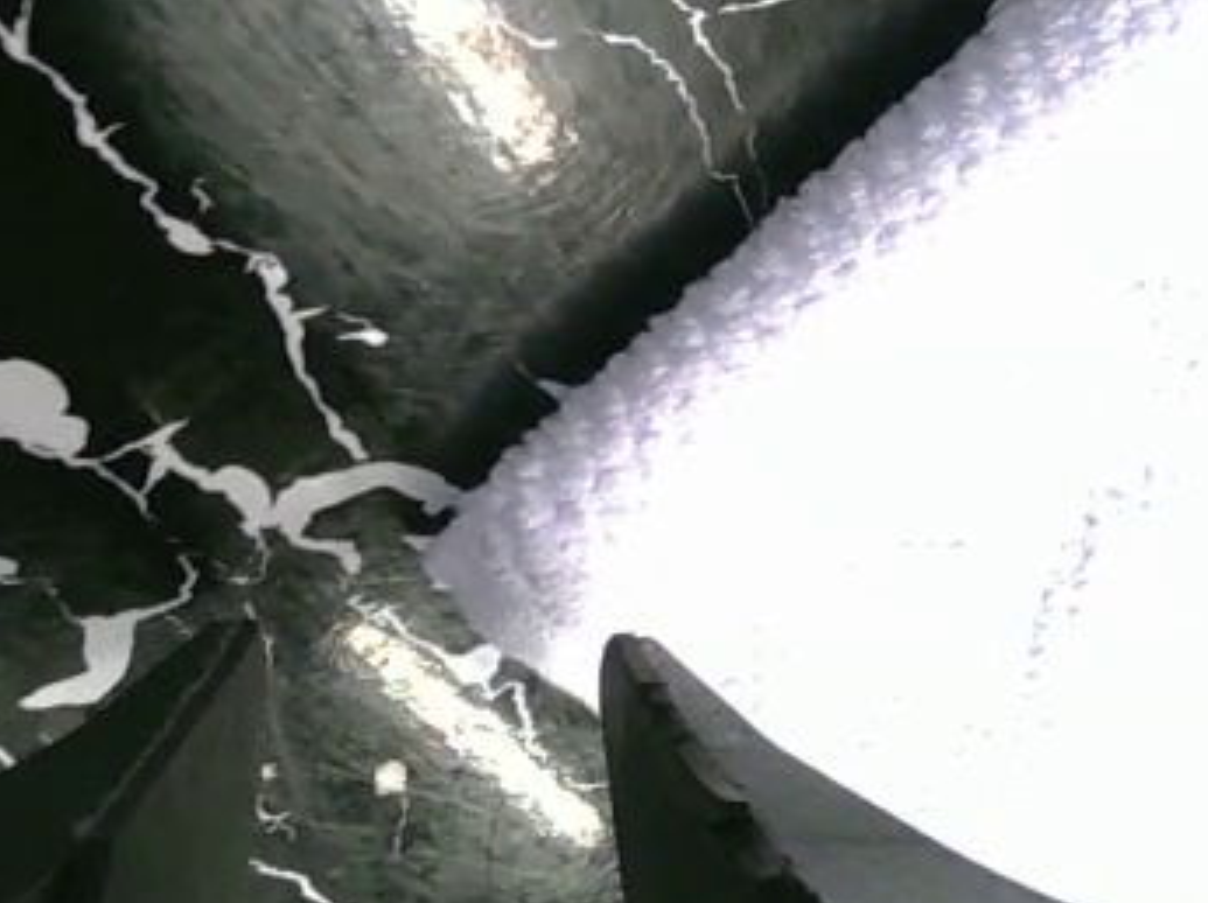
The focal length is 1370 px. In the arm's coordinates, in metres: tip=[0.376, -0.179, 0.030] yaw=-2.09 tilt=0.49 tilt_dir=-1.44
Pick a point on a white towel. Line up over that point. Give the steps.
White towel: pixel (1094, 474)
Where the gripper would land: (377, 575)
Error right in the image: about 0.103 m
Error up in the image: about -0.002 m
Image right, in the arm's axes = (cos(yaw), sin(yaw)) = (cos(-2.09), sin(-2.09)) = (-0.496, -0.868)
Image up, in the arm's axes = (-sin(yaw), cos(yaw)) = (0.868, -0.496)
Move = error right * image right + error up * image up = 0.103 * (-0.496, -0.868) + (-0.002) * (0.868, -0.496) = (-0.053, -0.088) m
Target = tip + move = (0.376, -0.179) + (-0.053, -0.088) = (0.323, -0.267) m
Distance to move = sqrt((-0.053)^2 + (-0.088)^2) = 0.103 m
Lined up already (within 0.02 m)? 0.103 >= 0.02, so no
